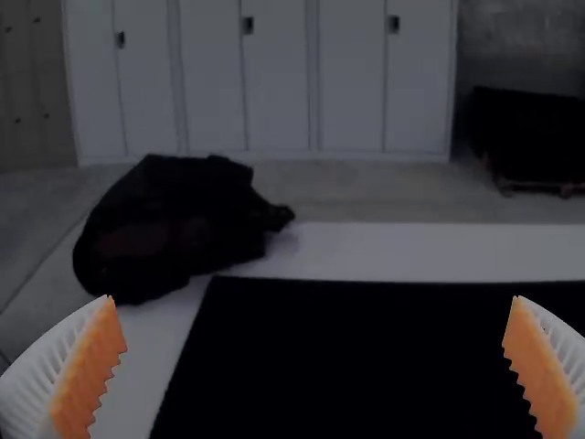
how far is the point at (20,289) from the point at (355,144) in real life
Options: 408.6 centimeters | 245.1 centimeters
245.1 centimeters
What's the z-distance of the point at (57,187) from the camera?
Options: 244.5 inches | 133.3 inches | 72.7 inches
133.3 inches
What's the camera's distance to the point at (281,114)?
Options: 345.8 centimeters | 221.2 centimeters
345.8 centimeters
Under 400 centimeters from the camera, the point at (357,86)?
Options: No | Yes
Yes
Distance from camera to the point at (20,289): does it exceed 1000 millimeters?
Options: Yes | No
Yes
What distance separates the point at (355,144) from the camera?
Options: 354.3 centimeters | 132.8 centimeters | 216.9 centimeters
354.3 centimeters
